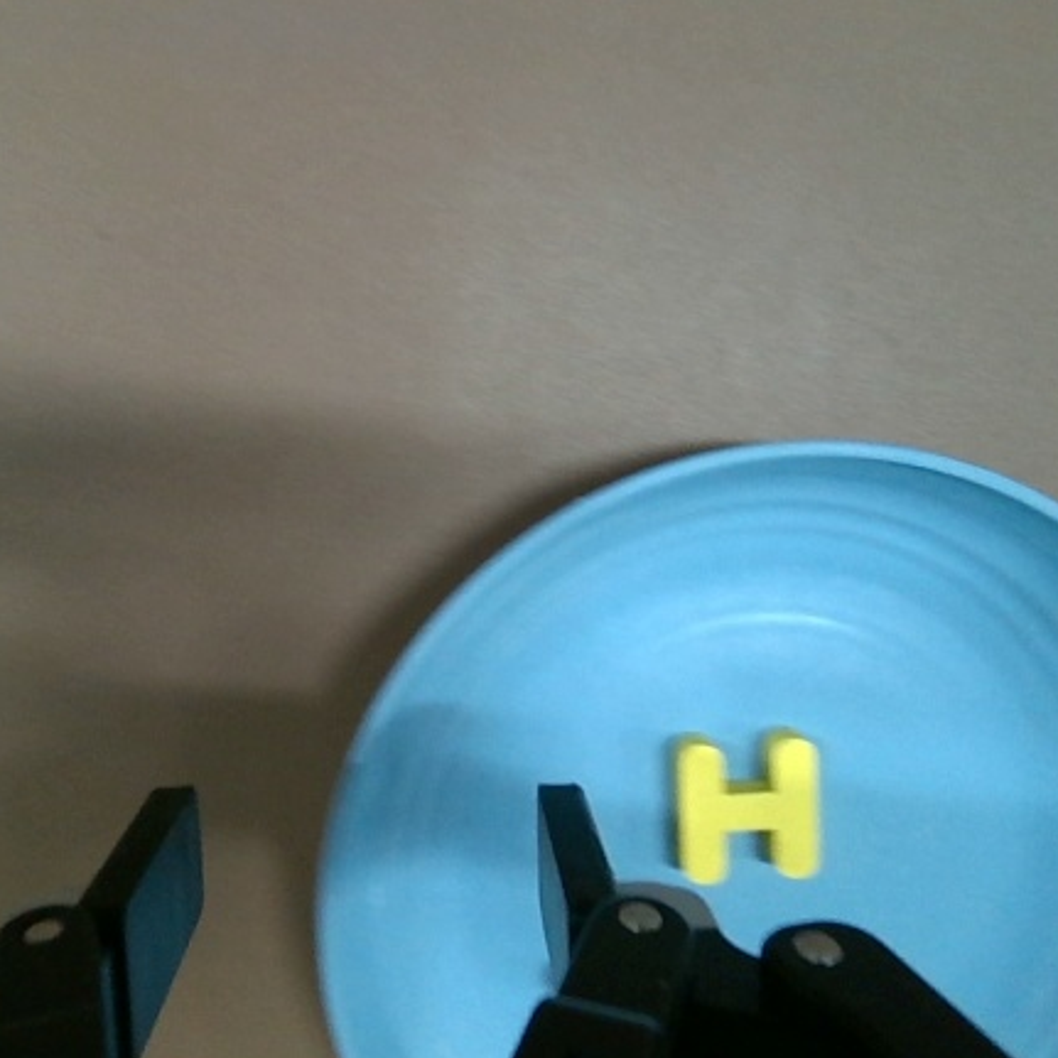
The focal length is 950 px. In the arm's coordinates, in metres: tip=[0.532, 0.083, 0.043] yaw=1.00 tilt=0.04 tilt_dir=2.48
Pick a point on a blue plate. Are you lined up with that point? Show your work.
Blue plate: at (968, 597)
Spot straight below the gripper: (373, 776)
Error right in the picture ≈ 0.127 m
Error up in the picture ≈ 0.029 m
Picture right, in the arm's axes = (cos(yaw), sin(yaw)) = (cos(1.00), sin(1.00)) = (0.540, 0.841)
Picture up, in the arm's axes = (-sin(yaw), cos(yaw)) = (-0.841, 0.540)
Move = error right · picture right + error up · picture up = 0.127 · (0.540, 0.841) + 0.029 · (-0.841, 0.540) = (0.044, 0.122) m
Goal = tip + move = (0.532, 0.083) + (0.044, 0.122) = (0.576, 0.205) m
Length of the move = √(0.044² + 0.122²) = 0.130 m
Lined up (within 0.02 m)? 0.130 ≥ 0.02, so no
